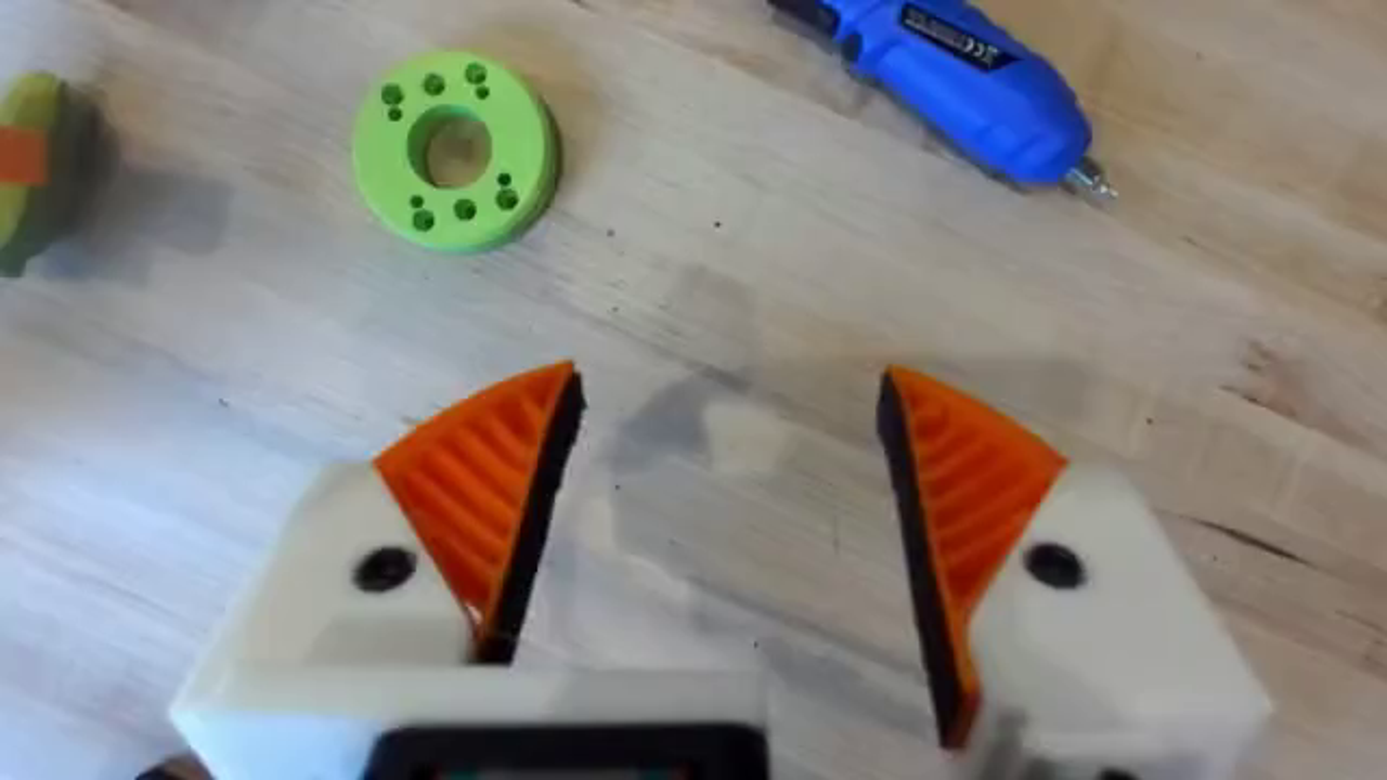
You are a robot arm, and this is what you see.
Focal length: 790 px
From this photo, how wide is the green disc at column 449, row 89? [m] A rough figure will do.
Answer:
I'd say 0.09 m.
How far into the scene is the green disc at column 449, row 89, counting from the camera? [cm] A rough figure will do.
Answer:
It's about 35 cm away.
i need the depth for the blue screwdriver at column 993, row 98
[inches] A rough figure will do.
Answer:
Close to 13 in.
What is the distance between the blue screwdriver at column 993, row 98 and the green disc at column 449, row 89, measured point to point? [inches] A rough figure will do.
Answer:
About 9 in.
